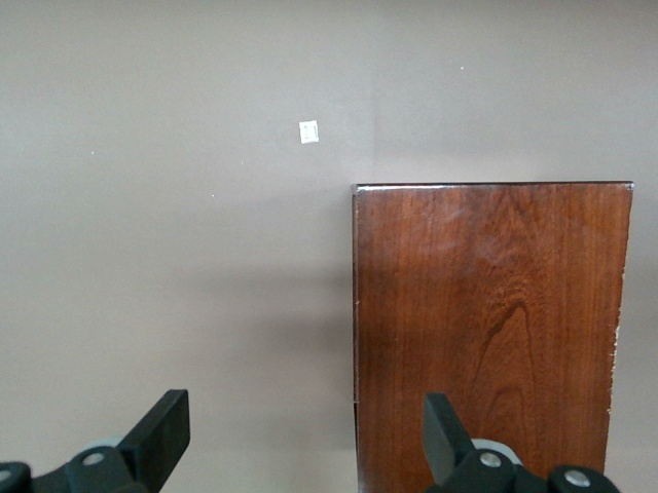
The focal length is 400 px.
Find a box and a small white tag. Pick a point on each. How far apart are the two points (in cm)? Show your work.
Box: pixel (488, 329), depth ~ 38.8 cm
Small white tag: pixel (308, 131), depth ~ 56.5 cm
Difference in the image plane ~ 30.8 cm
Depth difference = 56.5 - 38.8 = 17.7 cm
Straight-line distance = sqrt(difference in the image plane**2 + depth difference**2) = sqrt(30.8**2 + 17.7**2) = 35.5 cm
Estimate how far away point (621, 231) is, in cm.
37.1
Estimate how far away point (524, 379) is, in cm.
39.6
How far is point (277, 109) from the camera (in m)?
0.561
